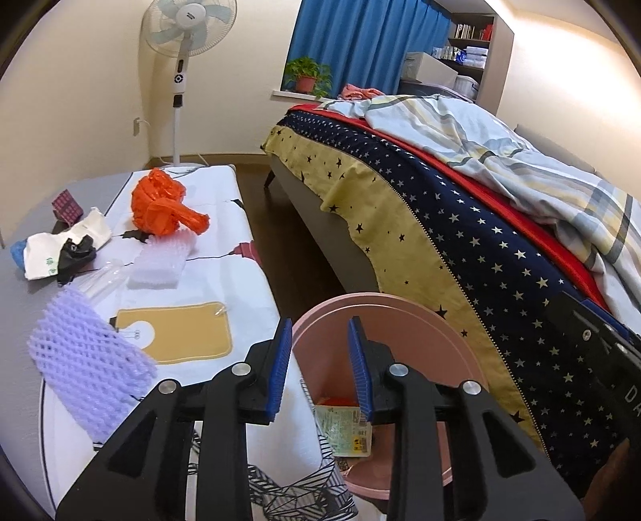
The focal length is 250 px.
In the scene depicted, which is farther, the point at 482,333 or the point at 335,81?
the point at 335,81

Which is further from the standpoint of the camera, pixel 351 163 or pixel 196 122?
pixel 196 122

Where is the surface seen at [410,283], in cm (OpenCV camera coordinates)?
(13.4, 3.2, 35.4)

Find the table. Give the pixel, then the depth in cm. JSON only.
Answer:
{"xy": [224, 249], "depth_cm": 27.3}

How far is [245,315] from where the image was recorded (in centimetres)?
20.8

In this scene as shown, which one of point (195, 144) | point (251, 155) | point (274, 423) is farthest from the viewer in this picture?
point (251, 155)

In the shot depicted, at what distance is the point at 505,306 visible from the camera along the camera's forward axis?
0.719 ft

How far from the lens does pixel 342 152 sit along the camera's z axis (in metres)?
0.520

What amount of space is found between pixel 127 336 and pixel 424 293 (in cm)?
36.3

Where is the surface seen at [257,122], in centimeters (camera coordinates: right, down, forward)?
(-38.7, -84.6, 130.2)

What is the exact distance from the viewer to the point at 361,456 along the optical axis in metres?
0.329

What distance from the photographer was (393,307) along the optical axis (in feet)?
1.054

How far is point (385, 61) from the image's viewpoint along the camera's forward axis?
5.690 feet

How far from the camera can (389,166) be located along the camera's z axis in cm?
38.9

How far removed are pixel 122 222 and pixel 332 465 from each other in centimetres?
38.4

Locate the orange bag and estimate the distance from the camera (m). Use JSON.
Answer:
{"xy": [162, 206], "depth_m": 0.230}

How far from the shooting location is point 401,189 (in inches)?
14.29

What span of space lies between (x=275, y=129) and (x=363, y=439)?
1.148m

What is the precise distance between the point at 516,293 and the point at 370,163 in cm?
33.7
